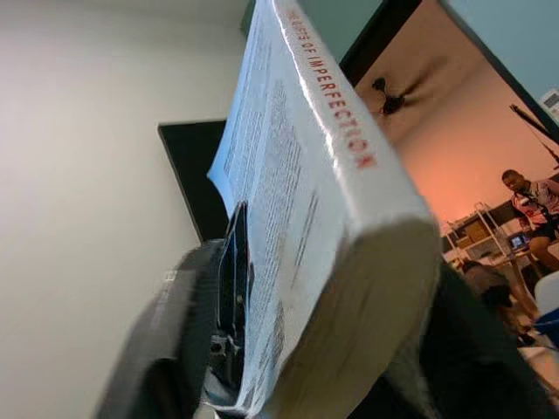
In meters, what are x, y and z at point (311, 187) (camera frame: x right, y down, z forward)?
(0.007, -0.003, 0.071)

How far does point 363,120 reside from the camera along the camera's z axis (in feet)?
0.220

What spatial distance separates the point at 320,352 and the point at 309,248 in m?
0.020

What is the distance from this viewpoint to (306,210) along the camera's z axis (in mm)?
73

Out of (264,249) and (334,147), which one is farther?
(264,249)

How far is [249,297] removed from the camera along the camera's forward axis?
114mm

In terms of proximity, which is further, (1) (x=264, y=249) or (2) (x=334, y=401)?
(1) (x=264, y=249)

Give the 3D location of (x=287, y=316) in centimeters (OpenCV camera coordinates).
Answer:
(0.2, 2.5, 8.0)

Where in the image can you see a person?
[533, 219]

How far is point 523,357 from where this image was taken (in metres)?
0.064

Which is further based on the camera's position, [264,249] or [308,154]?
[264,249]

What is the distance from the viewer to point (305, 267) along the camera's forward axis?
7.2 cm

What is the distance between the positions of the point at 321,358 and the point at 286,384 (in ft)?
0.041

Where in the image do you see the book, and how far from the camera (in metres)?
(324,201), 0.066 metres

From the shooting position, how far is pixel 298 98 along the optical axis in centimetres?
7.9

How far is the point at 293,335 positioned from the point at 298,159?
3.7 cm

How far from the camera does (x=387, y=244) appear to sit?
59mm

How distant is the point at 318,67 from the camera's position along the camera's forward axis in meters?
0.080
